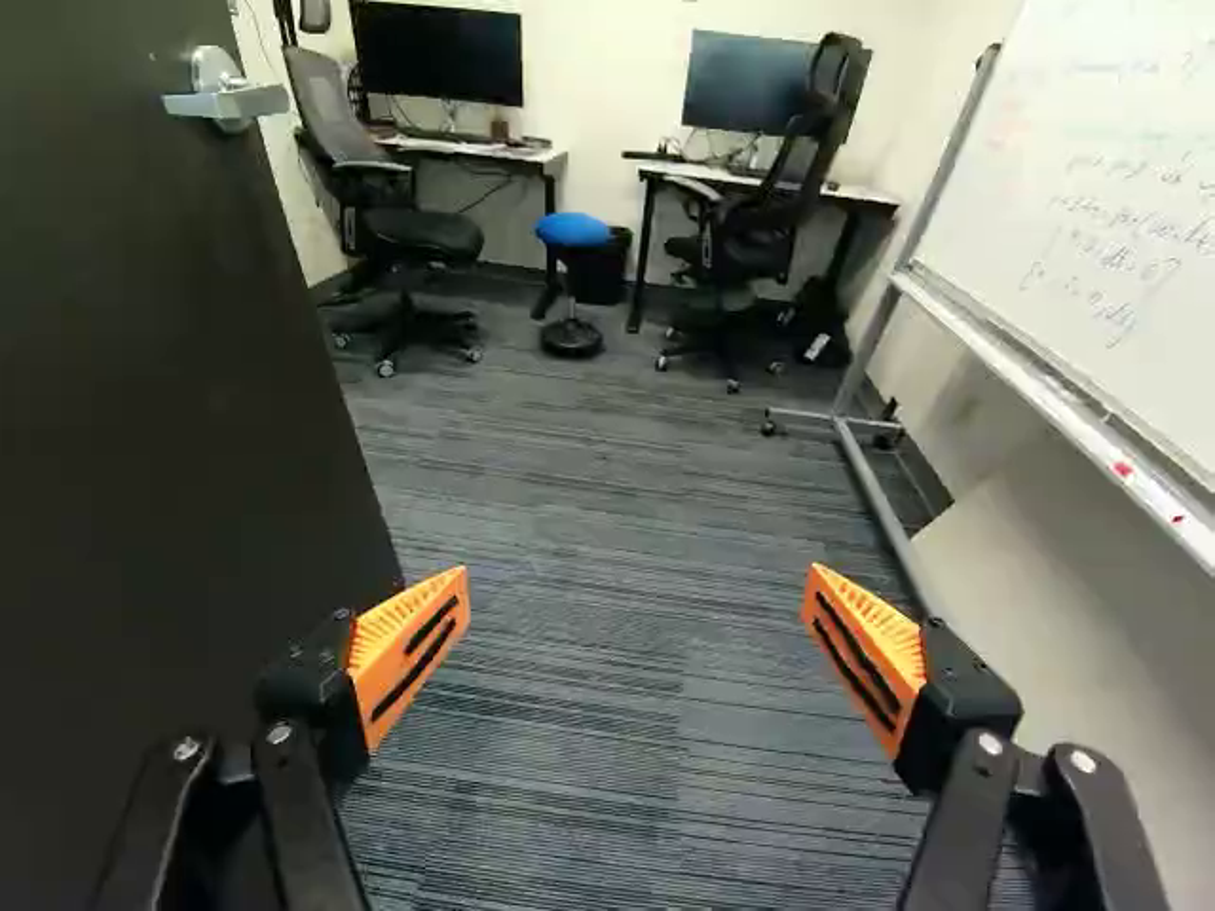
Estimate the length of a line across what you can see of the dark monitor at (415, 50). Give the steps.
Physical size: about 79.5 cm
Edge pixels: (357, 45), (521, 61)
Apparent size = sqrt((521 - 357)^2 + (61 - 45)^2) = 165 px
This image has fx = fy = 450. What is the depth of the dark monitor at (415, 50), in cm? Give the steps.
Distance = focal length * physical size / apparent size = 450 * 79.5 / 165 = 216.8 cm
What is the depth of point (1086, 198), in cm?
84.0
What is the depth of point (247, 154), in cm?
52.3
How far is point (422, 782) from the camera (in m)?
0.853
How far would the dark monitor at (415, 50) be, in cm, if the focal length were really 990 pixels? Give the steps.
Distance = focal length * physical size / apparent size = 990 * 79.5 / 165 = 477.0 cm
